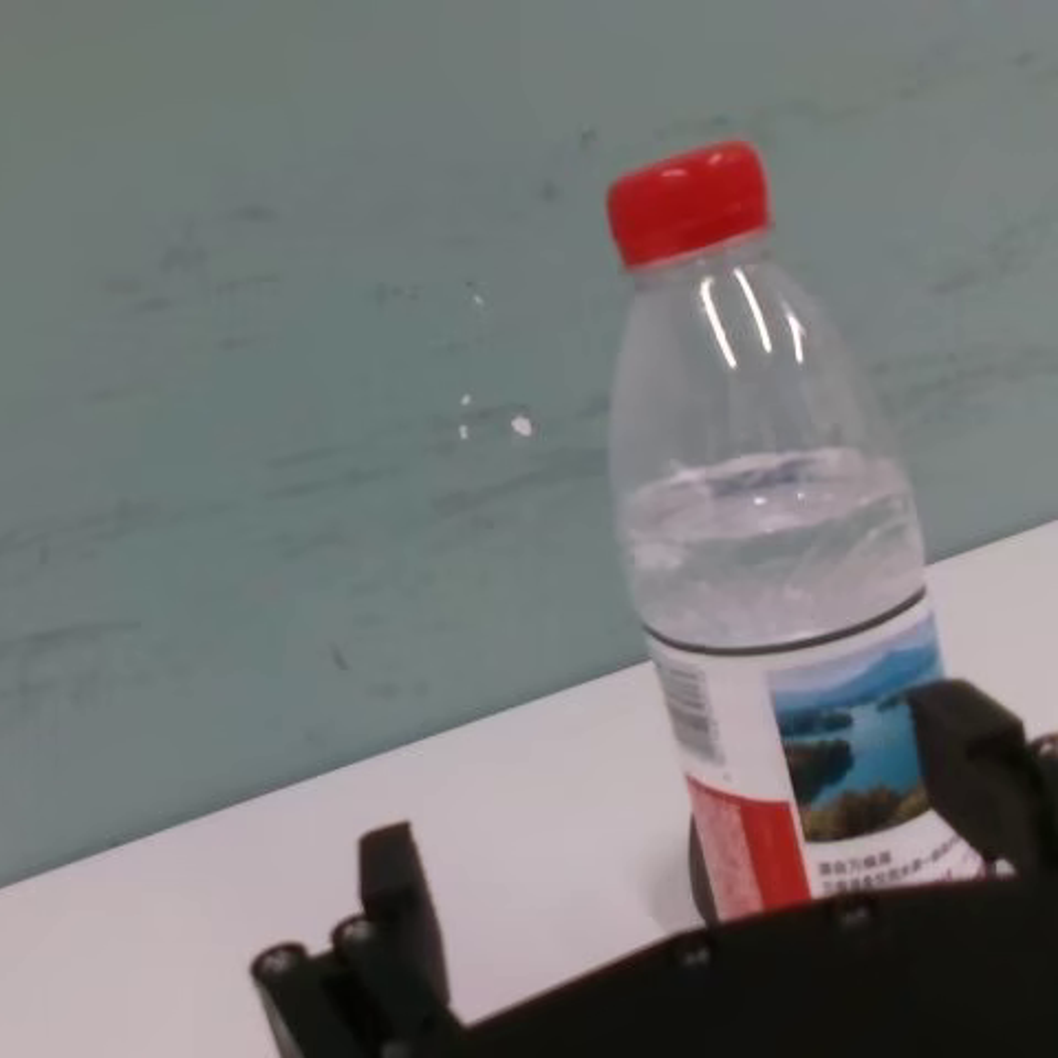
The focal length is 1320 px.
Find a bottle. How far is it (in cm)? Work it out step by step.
Position in the image: (765, 512)
Opposite edges: (625, 558), (911, 494)
Apparent span = √((911 - 625)² + (558 - 494)²) = 293 px
Real span ≈ 6.2 cm
Depth = focal length · real span / apparent span = 1320 · 6.2 / 293 = 27.9 cm
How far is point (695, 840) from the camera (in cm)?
41.0
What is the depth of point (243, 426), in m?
0.553
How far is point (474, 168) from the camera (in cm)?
55.2
